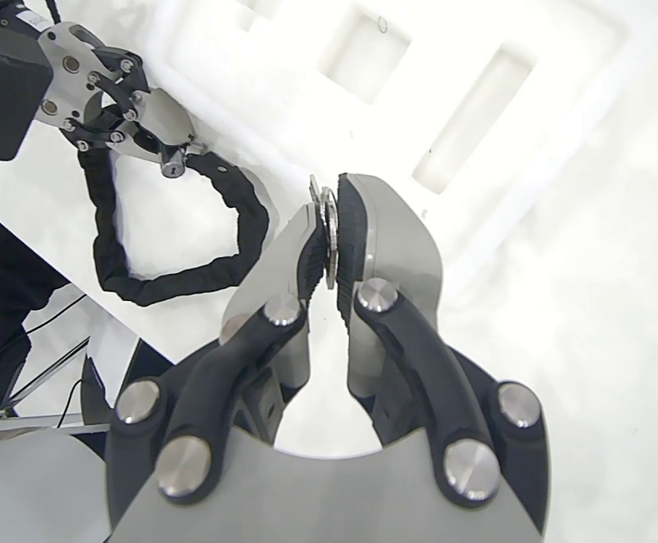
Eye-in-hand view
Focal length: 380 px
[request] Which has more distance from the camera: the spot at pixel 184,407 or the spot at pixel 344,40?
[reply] the spot at pixel 344,40
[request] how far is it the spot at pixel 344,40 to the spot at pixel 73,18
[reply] roughly 12.2 inches
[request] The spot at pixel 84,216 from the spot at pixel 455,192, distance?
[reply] roughly 15.0 inches
